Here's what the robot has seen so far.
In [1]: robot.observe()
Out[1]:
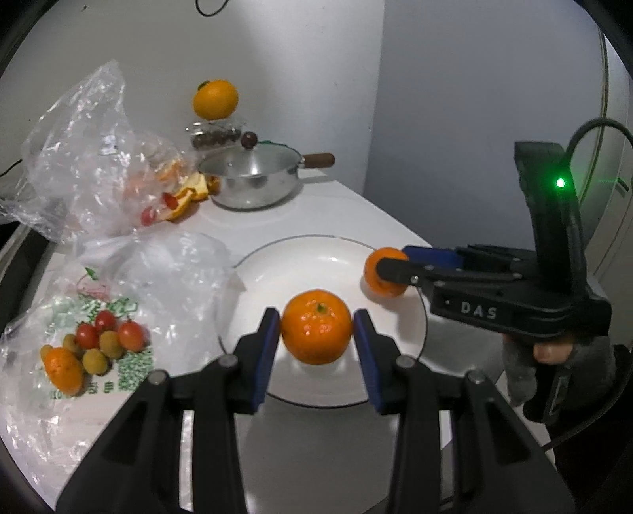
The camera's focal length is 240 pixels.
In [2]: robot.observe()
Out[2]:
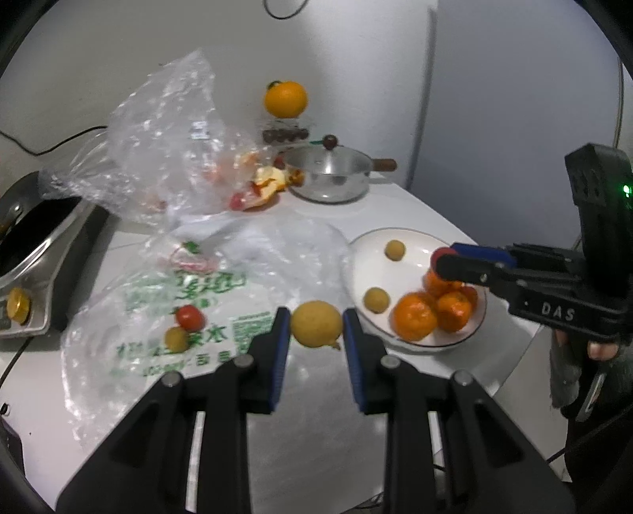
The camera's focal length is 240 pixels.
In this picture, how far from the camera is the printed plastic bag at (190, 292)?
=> About 25.6 centimetres
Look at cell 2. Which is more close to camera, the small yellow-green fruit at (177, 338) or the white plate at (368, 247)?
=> The small yellow-green fruit
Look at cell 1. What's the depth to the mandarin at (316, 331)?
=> About 11.1 centimetres
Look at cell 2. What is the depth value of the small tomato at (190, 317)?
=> About 20.8 centimetres
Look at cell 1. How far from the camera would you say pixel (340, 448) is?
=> About 12.9 centimetres
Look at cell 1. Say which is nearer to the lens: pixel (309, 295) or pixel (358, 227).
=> Pixel (309, 295)
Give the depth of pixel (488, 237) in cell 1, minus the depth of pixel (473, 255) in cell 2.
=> 29.0 centimetres
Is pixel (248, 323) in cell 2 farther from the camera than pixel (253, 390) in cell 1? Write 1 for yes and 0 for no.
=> 1
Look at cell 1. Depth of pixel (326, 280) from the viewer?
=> About 24.8 centimetres
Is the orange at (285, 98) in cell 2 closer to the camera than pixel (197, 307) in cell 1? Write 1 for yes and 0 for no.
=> 0
